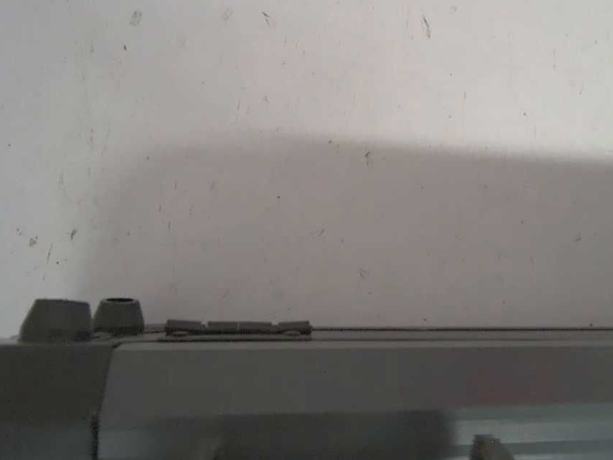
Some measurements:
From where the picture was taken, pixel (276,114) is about 213 mm away.
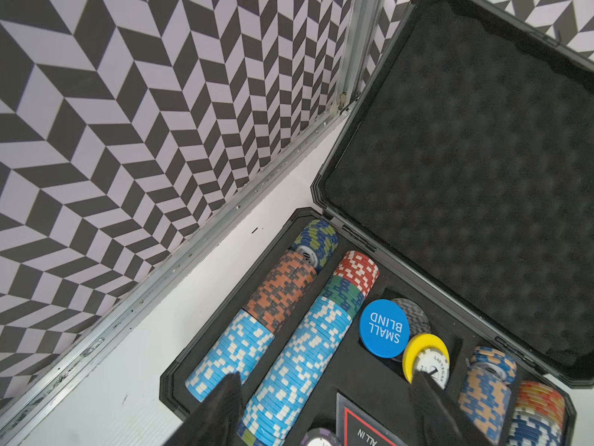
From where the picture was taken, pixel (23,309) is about 230 mm away.
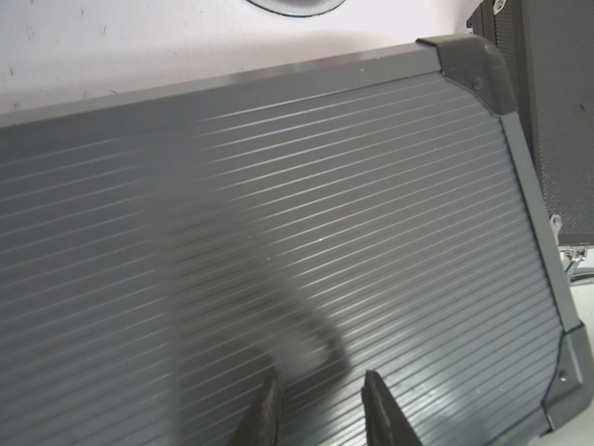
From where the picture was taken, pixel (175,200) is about 95 mm away.
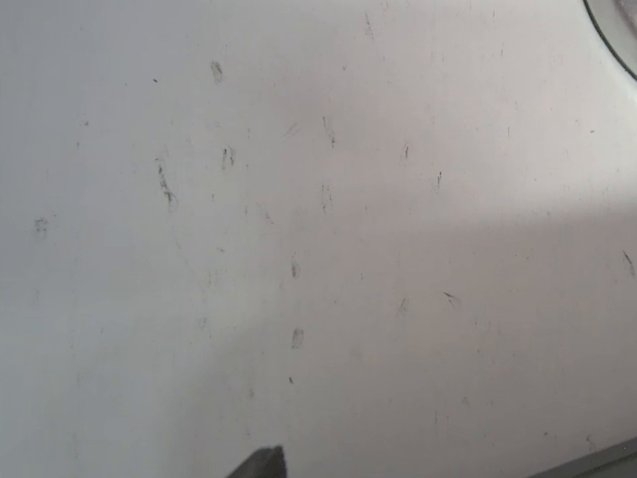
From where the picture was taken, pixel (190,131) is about 185 mm away.
